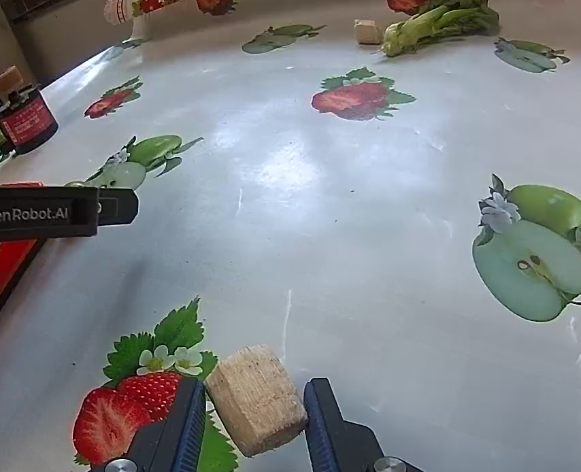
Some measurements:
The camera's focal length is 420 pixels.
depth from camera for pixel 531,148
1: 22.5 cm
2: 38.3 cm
1

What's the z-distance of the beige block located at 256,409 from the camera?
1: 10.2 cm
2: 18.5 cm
1

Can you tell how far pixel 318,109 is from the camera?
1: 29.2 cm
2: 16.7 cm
1

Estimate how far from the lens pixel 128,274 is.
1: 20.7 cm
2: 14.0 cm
1

